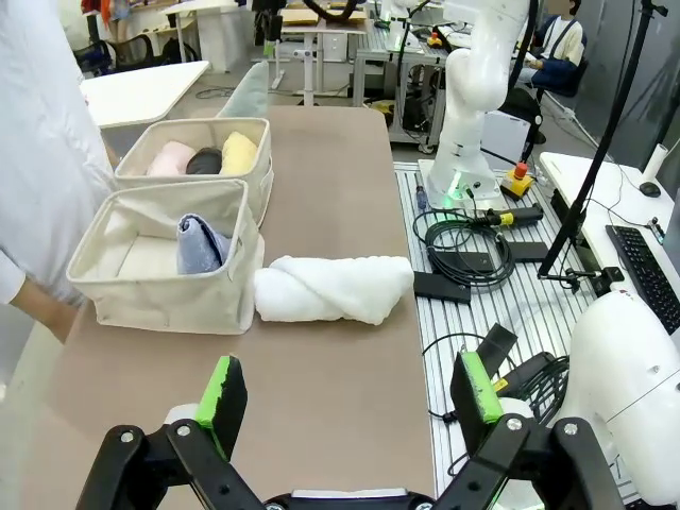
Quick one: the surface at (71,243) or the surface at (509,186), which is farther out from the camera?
the surface at (509,186)

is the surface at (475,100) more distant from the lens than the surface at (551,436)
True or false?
true

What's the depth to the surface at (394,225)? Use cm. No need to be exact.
roughly 76 cm

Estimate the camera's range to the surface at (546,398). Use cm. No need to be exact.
roughly 62 cm

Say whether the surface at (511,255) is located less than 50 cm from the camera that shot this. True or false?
false

